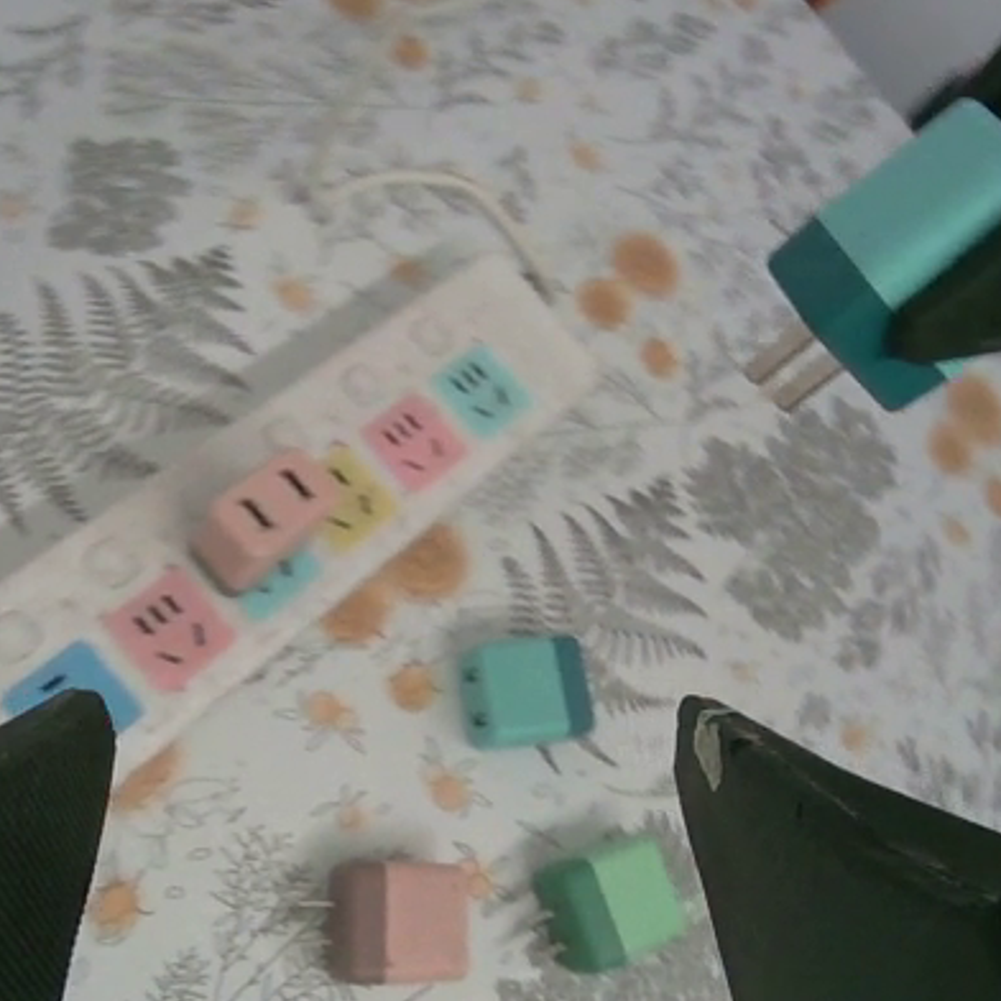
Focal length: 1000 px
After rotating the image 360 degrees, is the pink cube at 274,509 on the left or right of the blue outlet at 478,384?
Left

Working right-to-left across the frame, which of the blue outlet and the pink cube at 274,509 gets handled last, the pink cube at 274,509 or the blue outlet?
The pink cube

